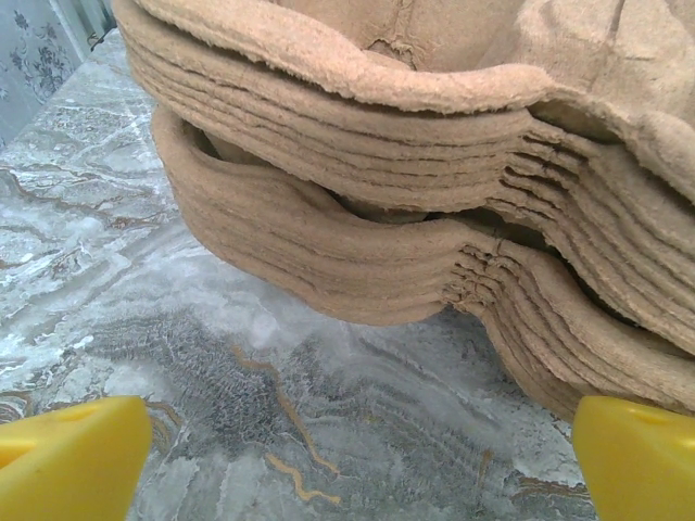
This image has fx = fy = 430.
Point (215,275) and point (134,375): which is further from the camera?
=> It would be point (215,275).
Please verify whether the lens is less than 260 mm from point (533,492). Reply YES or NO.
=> YES
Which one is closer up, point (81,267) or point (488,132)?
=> Point (488,132), it seems.
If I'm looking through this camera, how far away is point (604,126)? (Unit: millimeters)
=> 71 mm from the camera.
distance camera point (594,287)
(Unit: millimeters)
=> Close to 80 mm.
